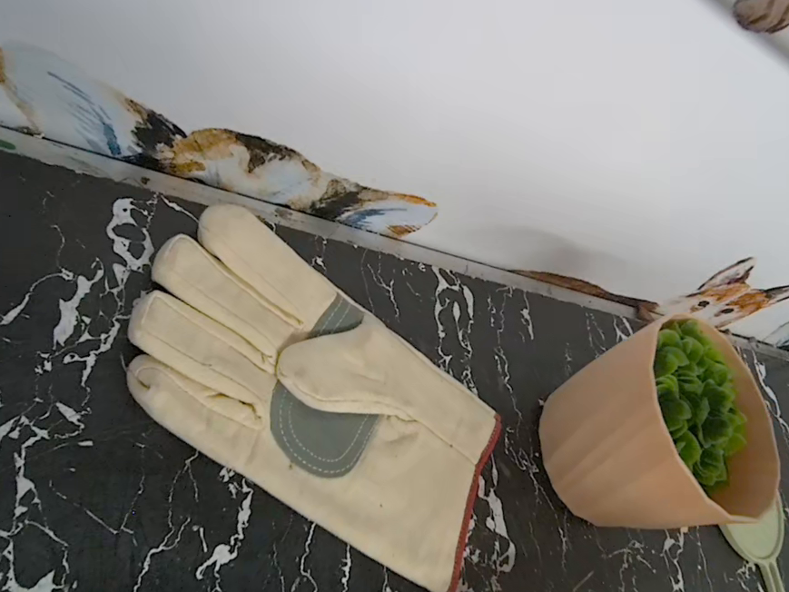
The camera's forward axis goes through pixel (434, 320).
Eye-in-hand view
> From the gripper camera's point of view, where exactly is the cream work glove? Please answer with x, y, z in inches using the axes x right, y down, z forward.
(-3.3, 1.4, 14.1)
